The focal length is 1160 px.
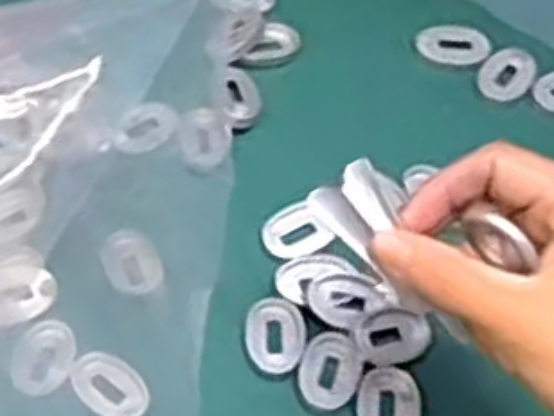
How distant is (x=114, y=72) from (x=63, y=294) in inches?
4.97

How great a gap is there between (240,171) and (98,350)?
0.405 feet

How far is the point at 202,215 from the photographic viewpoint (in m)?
0.557

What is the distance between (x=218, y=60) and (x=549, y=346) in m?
0.288

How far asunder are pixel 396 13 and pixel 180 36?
0.404ft

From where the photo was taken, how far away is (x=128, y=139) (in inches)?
22.44

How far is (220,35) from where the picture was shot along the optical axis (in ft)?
2.020

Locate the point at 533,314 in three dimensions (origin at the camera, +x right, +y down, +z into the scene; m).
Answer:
(0.079, 0.034, 0.375)

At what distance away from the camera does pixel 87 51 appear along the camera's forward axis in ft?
1.912

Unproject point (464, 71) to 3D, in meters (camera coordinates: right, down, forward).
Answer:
(0.097, -0.071, 0.630)

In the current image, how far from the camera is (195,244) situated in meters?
0.548

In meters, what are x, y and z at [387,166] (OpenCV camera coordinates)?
(0.053, -0.020, 0.582)

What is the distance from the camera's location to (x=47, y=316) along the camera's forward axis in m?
0.511

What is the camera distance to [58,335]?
1.662ft

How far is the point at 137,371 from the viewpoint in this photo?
19.72 inches

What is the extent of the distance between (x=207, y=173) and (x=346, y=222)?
0.188m

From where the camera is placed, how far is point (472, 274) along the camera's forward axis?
1.246ft
